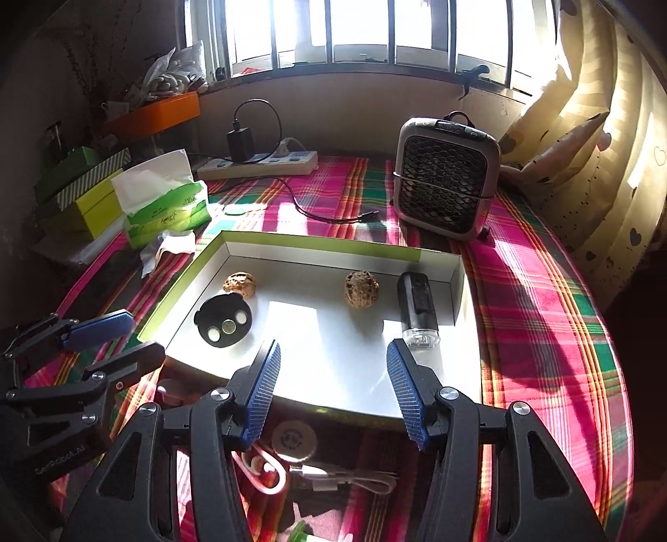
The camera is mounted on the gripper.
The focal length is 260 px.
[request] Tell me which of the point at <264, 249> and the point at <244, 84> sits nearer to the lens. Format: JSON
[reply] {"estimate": "point at <264, 249>"}
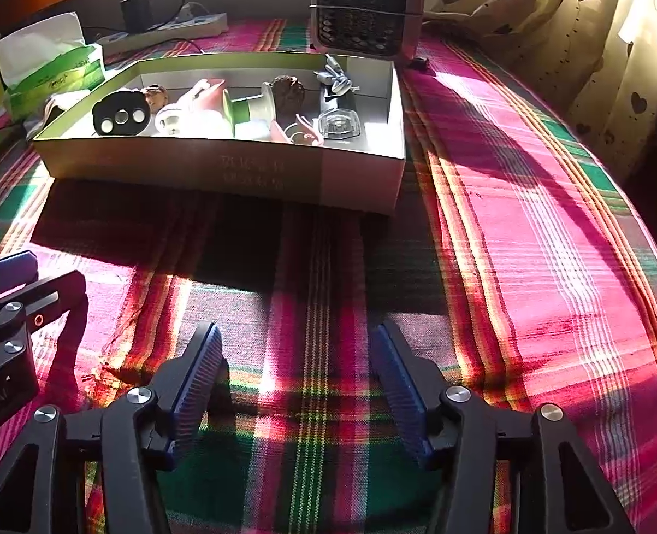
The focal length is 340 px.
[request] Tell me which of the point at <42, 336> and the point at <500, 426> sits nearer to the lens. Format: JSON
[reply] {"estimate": "point at <500, 426>"}
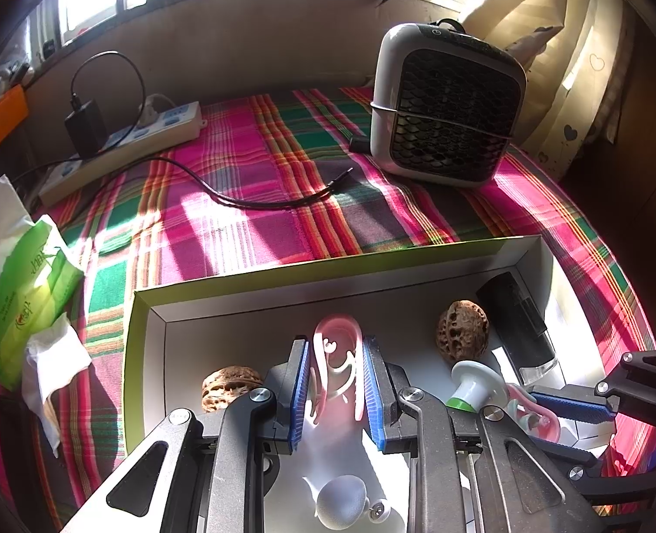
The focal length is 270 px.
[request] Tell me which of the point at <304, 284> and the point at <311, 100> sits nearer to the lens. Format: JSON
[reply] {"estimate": "point at <304, 284>"}
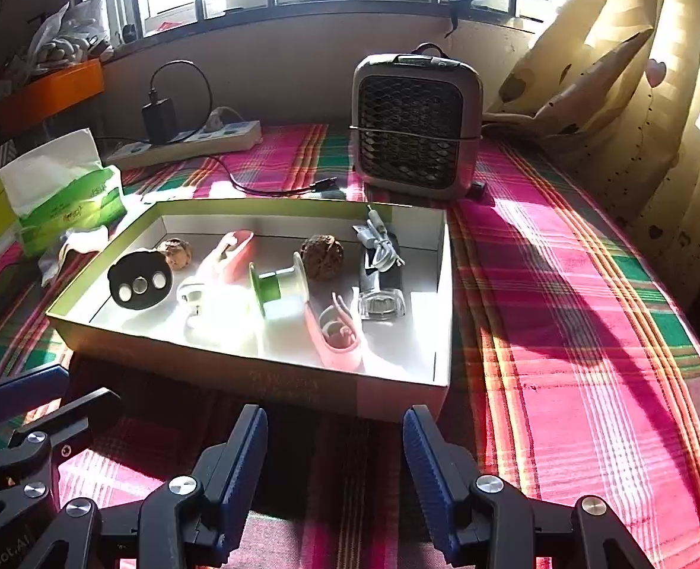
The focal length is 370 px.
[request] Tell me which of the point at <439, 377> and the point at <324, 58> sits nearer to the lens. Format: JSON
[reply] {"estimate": "point at <439, 377>"}
